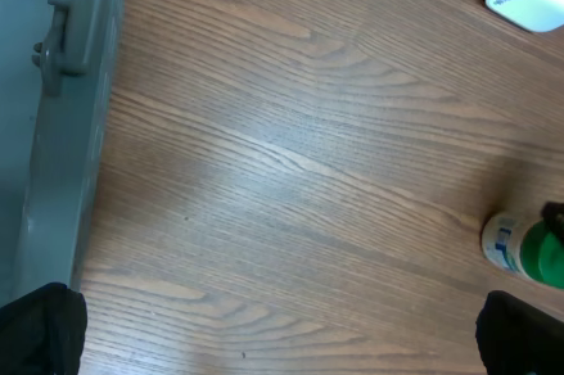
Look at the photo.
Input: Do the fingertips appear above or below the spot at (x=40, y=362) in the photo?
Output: The fingertips appear above the spot at (x=40, y=362) in the photo.
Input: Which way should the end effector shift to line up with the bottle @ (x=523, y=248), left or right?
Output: Easy: right.
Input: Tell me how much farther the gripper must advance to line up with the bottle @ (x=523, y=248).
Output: Roughly 26.8 cm ahead of the tips.
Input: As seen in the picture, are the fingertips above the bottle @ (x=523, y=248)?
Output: No.
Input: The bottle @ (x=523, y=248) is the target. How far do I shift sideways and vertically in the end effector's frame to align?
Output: Go 24.8 cm to the right and 19.1 cm down.
